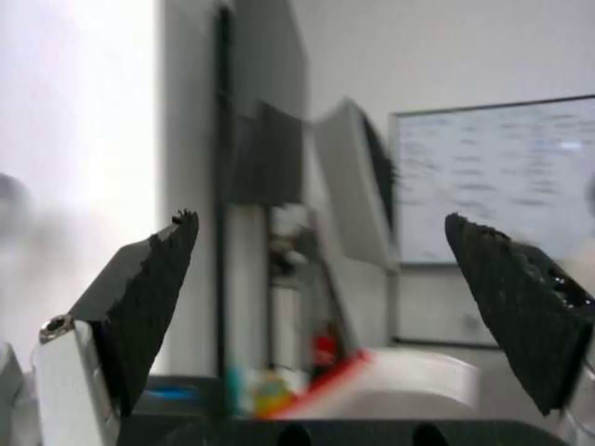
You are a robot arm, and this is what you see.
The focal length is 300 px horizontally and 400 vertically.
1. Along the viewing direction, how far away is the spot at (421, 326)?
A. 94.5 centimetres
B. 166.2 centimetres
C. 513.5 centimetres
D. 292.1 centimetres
D. 292.1 centimetres
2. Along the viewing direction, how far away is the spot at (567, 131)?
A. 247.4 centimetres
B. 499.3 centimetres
A. 247.4 centimetres
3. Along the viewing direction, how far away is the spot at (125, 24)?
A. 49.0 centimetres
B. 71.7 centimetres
B. 71.7 centimetres
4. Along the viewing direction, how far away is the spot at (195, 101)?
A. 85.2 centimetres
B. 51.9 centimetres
A. 85.2 centimetres
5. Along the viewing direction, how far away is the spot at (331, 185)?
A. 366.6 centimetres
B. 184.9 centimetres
B. 184.9 centimetres
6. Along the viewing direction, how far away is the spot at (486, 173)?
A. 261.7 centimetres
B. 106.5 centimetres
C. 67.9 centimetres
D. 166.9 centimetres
A. 261.7 centimetres
